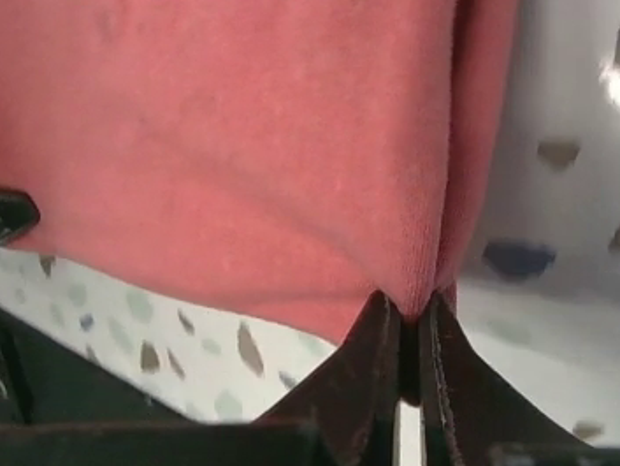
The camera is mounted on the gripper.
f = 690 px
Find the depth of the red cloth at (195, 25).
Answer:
7.8 inches
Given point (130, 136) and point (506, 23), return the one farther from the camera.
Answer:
point (130, 136)
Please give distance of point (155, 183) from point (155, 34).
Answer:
1.9 inches
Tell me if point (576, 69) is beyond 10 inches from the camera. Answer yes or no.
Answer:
no
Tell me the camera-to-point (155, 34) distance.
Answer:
8.3 inches
